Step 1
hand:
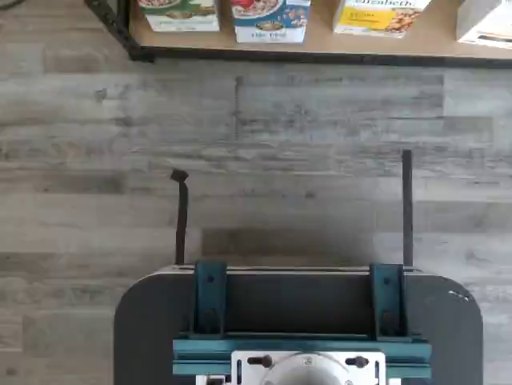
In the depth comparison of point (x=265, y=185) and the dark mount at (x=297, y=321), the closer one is the dark mount at (x=297, y=321).
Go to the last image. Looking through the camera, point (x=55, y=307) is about 1.00 m away.
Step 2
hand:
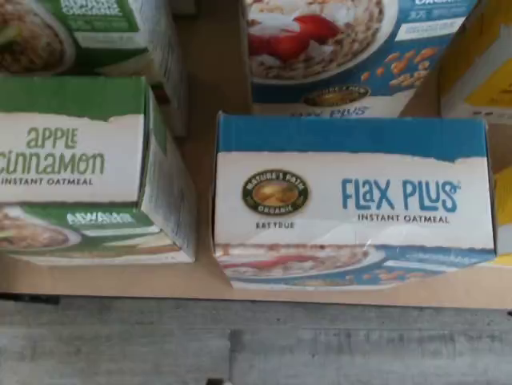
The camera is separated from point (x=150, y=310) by 0.48 m.
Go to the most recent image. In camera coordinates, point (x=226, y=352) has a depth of 0.47 m.
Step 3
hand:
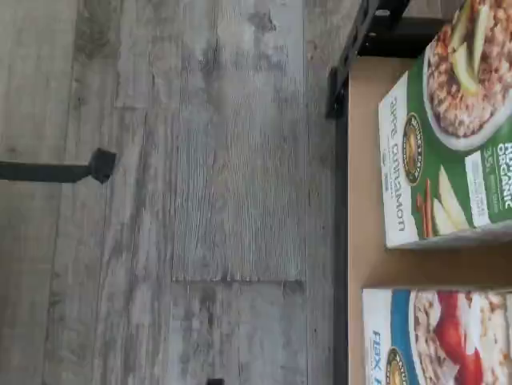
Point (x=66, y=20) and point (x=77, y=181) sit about 0.18 m from each other.
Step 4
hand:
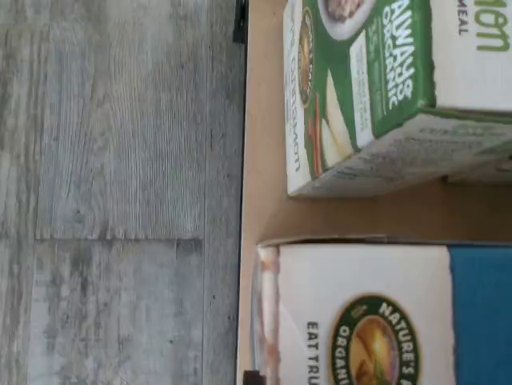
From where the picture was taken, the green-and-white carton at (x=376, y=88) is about 0.15 m away.
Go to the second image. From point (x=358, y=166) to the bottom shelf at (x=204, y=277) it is 0.23 m.
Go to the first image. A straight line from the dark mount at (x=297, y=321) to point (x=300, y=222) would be 0.34 m long.
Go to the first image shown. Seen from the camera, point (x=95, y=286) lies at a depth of 1.00 m.
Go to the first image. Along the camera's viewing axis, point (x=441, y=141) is 0.98 m out.
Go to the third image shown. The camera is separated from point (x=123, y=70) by 0.51 m.
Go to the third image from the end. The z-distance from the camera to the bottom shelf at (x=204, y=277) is 0.41 m.
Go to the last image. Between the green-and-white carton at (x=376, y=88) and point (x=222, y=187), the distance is 0.26 m.
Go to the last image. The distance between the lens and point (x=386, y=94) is 0.15 m.
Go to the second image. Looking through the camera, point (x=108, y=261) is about 0.37 m away.
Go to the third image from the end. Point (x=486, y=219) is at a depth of 0.21 m.
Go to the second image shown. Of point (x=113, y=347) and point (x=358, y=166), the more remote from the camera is point (x=113, y=347).
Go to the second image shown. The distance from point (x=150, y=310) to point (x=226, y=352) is 0.09 m.
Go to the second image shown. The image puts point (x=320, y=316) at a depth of 0.48 m.
